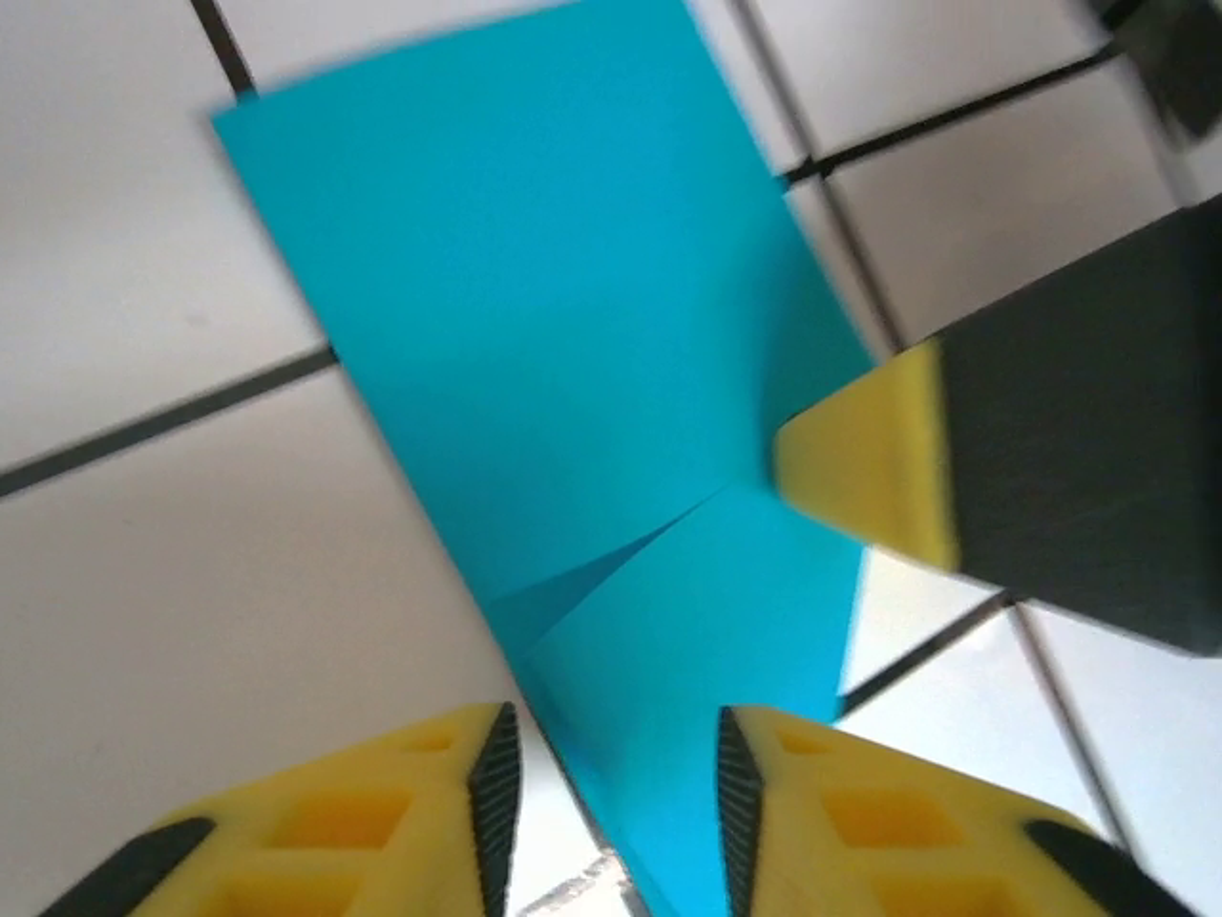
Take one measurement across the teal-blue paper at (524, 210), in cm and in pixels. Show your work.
True size ≈ 9.8 cm
Edge pixels: (434, 40), (685, 511)
Size in pixels = √((685 − 434)² + (511 − 40)²) = 534 px
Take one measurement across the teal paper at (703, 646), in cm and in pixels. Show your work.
True size ≈ 6.7 cm
Edge pixels: (603, 825), (782, 505)
Size in pixels = √((782 − 603)² + (825 − 505)²) = 367 px
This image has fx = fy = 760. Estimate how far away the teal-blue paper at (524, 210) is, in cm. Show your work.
Distance from the camera = focal length × true size / size in pixels = 760 × 9.8 / 534 = 13.9 cm
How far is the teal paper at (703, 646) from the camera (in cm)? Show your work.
Distance from the camera = focal length × true size / size in pixels = 760 × 6.7 / 367 = 13.9 cm
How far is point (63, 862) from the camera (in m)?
0.109
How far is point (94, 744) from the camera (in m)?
0.112
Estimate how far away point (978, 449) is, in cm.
10.8
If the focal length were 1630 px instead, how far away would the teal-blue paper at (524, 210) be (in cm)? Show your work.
Distance from the camera = focal length × true size / size in pixels = 1630 × 9.8 / 534 = 29.9 cm
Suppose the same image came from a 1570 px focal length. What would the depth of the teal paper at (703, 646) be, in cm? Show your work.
Distance from the camera = focal length × true size / size in pixels = 1570 × 6.7 / 367 = 28.7 cm
